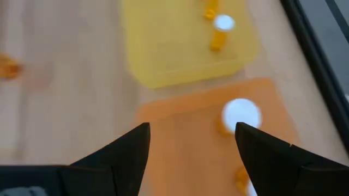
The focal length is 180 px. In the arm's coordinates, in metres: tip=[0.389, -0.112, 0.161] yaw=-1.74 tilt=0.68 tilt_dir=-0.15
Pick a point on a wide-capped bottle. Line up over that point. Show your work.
Wide-capped bottle: at (240, 115)
Where the gripper would land: (184, 146)
Gap right in the image: about 0.068 m
Gap up in the image: about 0.032 m
Image right, in the arm's axes = (cos(yaw), sin(yaw)) = (cos(-1.74), sin(-1.74)) = (-0.168, -0.986)
Image up, in the arm's axes = (-sin(yaw), cos(yaw)) = (0.986, -0.168)
Move = gap right * image right + gap up * image up = 0.068 * (-0.168, -0.986) + 0.032 * (0.986, -0.168) = (0.020, -0.072) m
Goal = tip + move = (0.389, -0.112) + (0.020, -0.072) = (0.409, -0.184) m
Distance to move = sqrt(0.020^2 + (-0.072)^2) = 0.075 m
Lined up already (within 0.02 m)? 0.075 >= 0.02, so no
